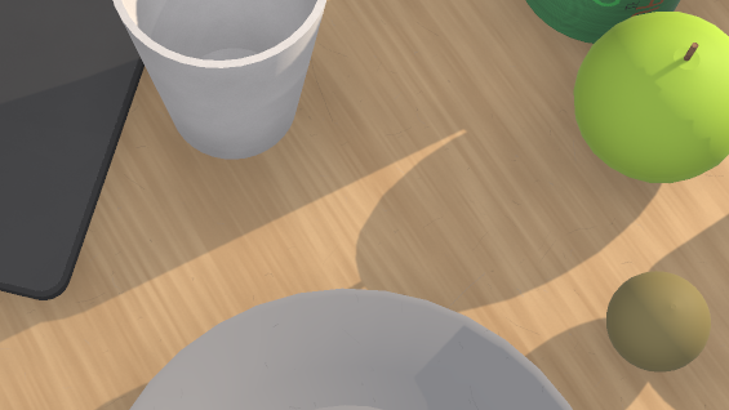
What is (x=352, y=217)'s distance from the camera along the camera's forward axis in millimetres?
490

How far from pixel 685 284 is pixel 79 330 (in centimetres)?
24.3

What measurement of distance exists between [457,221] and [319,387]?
0.096 metres

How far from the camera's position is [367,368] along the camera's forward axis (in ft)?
1.494

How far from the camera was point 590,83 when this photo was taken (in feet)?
1.537

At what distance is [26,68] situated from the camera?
1.636 ft

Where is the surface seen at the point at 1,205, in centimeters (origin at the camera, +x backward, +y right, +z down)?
(-47.4, -15.3, 0.0)

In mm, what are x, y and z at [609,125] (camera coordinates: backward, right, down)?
(-462, 98, -32)

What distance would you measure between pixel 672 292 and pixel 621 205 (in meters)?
0.065

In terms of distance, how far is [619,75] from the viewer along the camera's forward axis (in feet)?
1.500

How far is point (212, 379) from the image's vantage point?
0.442 m

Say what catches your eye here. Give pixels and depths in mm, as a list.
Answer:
- phone (27, 138): 486 mm
- cup (223, 5): 487 mm
- ball (658, 321): 440 mm

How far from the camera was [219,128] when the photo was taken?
1.503ft

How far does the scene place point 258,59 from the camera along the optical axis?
1.308ft

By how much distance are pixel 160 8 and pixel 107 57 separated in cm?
5.4
